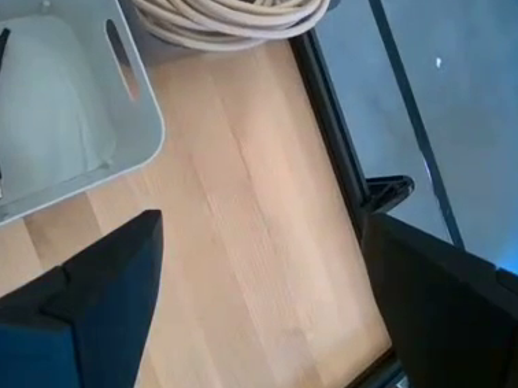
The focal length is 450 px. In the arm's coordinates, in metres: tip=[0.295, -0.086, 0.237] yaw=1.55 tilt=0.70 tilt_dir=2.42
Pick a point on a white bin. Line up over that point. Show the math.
White bin: at (77, 122)
Where the gripper would land: (73, 227)
Error right in the image ≈ -0.002 m
Error up in the image ≈ 0.079 m
Image right, in the arm's axes = (cos(yaw), sin(yaw)) = (cos(1.55), sin(1.55)) = (0.021, 1.000)
Image up, in the arm's axes = (-sin(yaw), cos(yaw)) = (-1.000, 0.021)
Move = error right × image right + error up × image up = -0.002 × (0.021, 1.000) + 0.079 × (-1.000, 0.021) = (-0.079, 0.000) m
New position = tip + move = (0.295, -0.086) + (-0.079, 0.000) = (0.216, -0.086) m
Distance to move = √((-0.079)² + 0.000²) = 0.079 m
Lined up before the move (within 0.02 m)? 0.079 ≥ 0.02, so no
